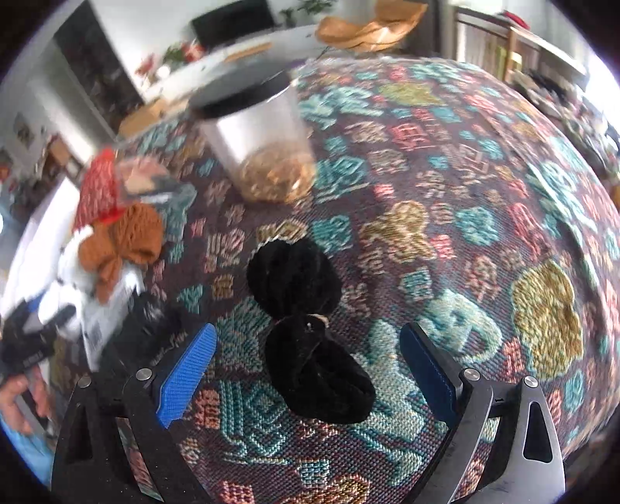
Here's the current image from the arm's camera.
The plastic jar near 263,135: more than 33 cm from the lens or not? Return a boolean.
=> False
The point at 307,95: more than 60 cm from the lens or not? Return a boolean.
=> False
The patterned cloth near 445,186: more than 40 cm from the lens or not? Return a boolean.
=> False
